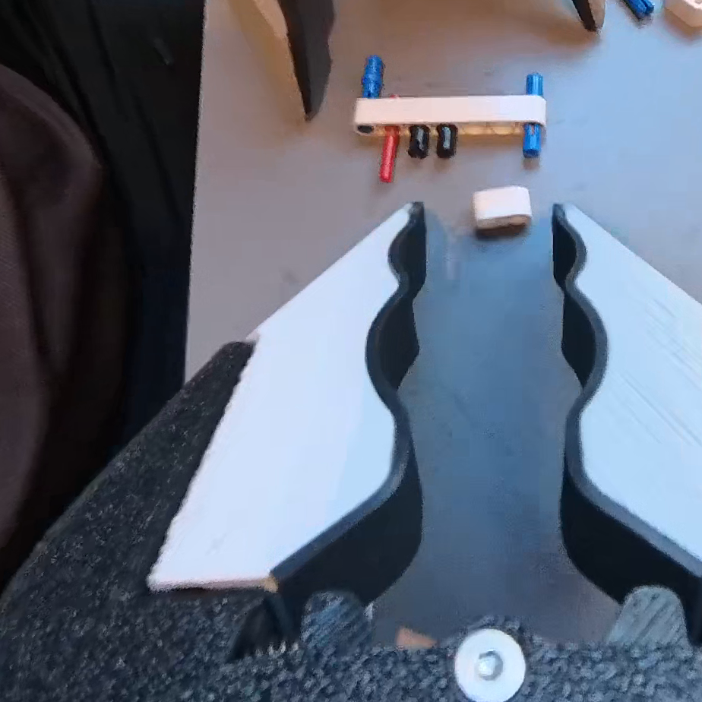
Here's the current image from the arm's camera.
<question>From where this photo was taken, how far away is the spot at 437,482? Report lengths in cm. Return JSON.</question>
<answer>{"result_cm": 15.3}</answer>
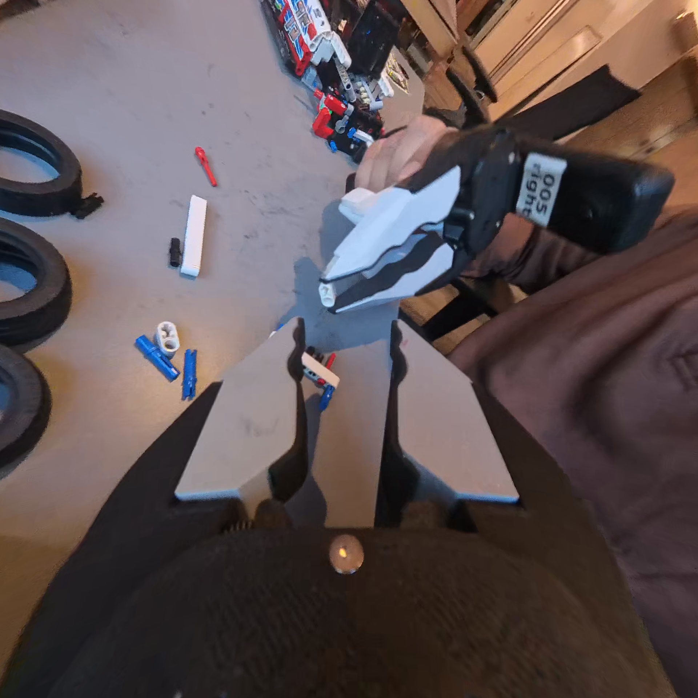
<question>From where this photo was taken, how far away is the spot at 657,50? Report lengths in cm. Return JSON.</question>
<answer>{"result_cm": 377.2}</answer>
